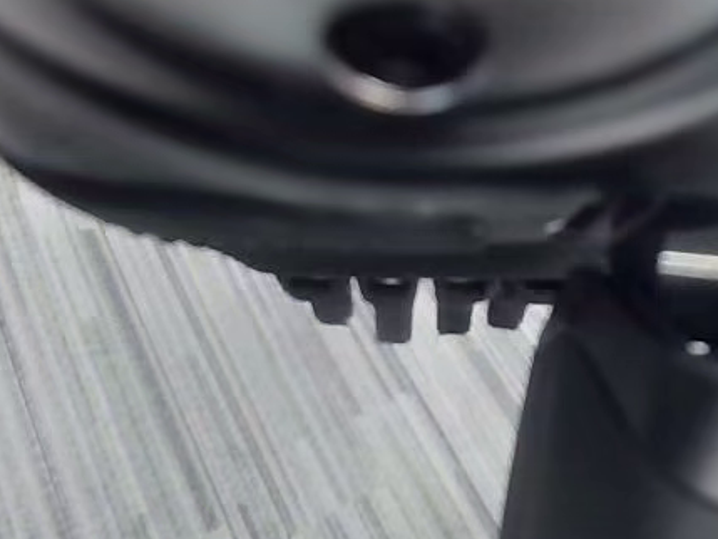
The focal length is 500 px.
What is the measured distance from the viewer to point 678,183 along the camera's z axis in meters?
0.049

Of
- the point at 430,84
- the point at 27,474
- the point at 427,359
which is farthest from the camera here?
the point at 427,359

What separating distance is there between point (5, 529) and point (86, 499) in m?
0.069

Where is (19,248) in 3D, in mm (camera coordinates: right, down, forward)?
(-396, -18, 665)

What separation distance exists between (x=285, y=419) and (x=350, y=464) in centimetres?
9.6

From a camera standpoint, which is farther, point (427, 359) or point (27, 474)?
point (427, 359)

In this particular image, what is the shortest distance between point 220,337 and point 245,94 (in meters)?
0.624

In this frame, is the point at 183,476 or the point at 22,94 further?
the point at 183,476

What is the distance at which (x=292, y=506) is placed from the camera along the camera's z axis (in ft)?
1.807

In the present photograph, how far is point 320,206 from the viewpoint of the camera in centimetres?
5.5

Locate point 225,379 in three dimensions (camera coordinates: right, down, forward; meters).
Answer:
(-0.160, 0.135, 0.617)

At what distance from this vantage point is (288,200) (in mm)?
55

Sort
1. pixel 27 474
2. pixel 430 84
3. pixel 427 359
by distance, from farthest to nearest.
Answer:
pixel 427 359 > pixel 27 474 > pixel 430 84

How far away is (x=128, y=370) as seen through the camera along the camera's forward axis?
1.984ft

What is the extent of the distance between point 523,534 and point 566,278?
0.109 feet

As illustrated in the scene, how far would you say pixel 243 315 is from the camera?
2.187 ft

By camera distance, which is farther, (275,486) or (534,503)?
(275,486)

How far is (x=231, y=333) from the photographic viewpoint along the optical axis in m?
0.650

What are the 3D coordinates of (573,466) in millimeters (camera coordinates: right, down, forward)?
(22, 20, 46)

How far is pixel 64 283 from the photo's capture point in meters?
0.650

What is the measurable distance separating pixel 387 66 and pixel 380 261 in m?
0.024

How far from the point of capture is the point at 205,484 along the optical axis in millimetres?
549

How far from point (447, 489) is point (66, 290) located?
20.32 inches
